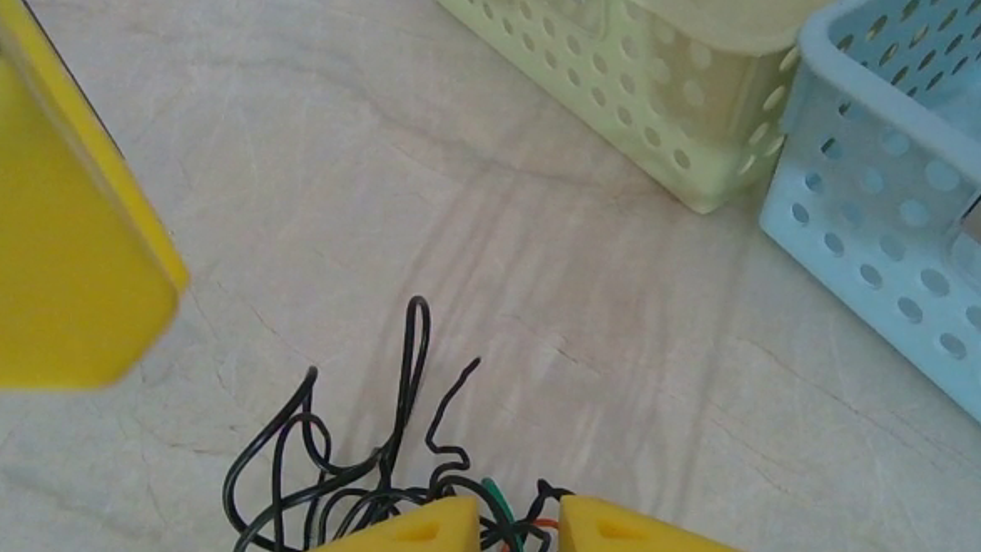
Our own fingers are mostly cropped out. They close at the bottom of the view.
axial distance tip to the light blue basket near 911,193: 9 centimeters
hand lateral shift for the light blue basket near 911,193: right: 10 centimeters
